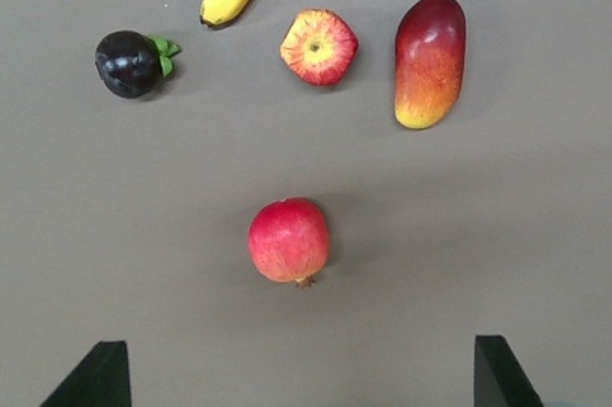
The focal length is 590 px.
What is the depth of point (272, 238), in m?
0.531
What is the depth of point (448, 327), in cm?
60.8
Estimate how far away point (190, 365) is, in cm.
62.4
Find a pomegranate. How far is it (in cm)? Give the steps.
Position in the image: (288, 240)
Opposite edges: (289, 199), (289, 281)
Size in pixels = 281 − 199 = 82 px
Real size ≈ 7.5 cm
Depth = focal length × real size / size in pixels = 590 × 7.5 / 82 = 54.0 cm
